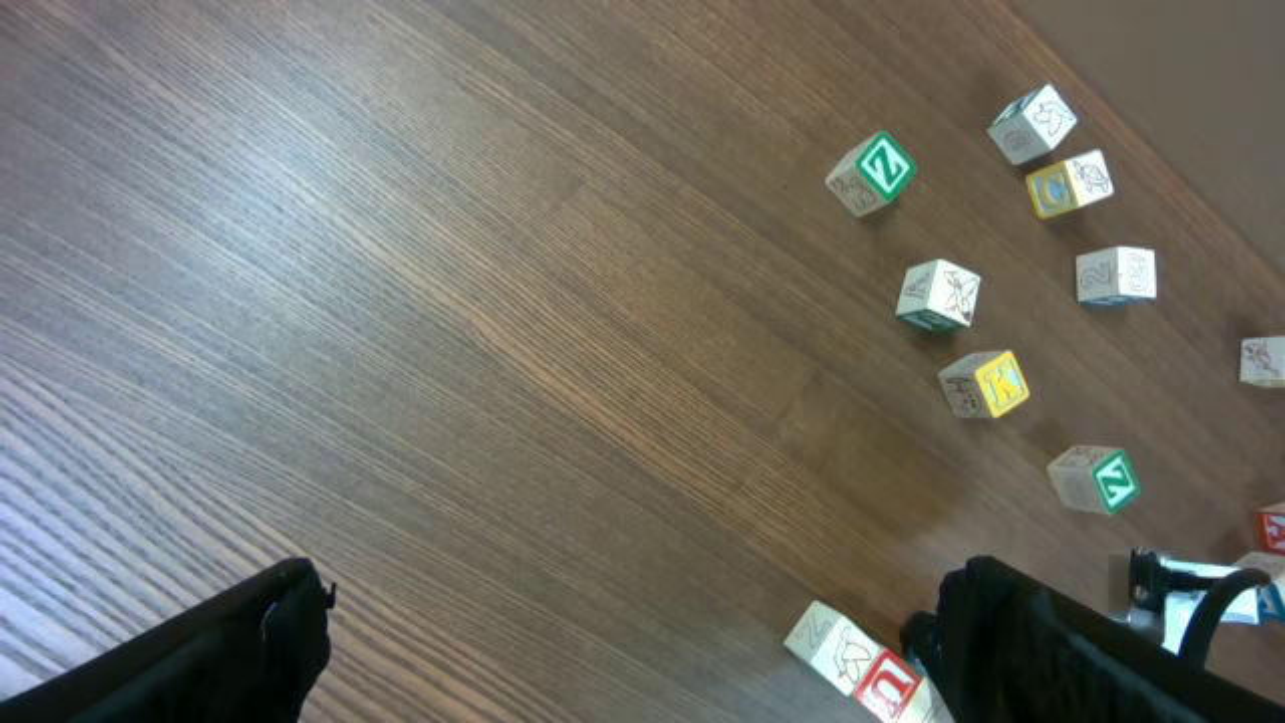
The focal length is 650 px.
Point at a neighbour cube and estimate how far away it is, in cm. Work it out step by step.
Location: (1033, 123)
Opposite edges: (1014, 103), (1051, 149)
Apparent size = √((1051 - 1014)² + (149 - 103)²) = 59 px
Actual size ≈ 3.5 cm
Distance = focal length · actual size / apparent size = 650 · 3.5 / 59 = 38.6 cm
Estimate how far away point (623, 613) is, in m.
0.329
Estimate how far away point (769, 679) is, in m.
0.347
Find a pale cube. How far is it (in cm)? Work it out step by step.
Location: (938, 288)
Opposite edges: (930, 328), (949, 262)
Apparent size = √((949 - 930)² + (328 - 262)²) = 69 px
Actual size ≈ 3.8 cm
Distance = focal length · actual size / apparent size = 650 · 3.8 / 69 = 35.8 cm
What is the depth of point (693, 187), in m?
0.355
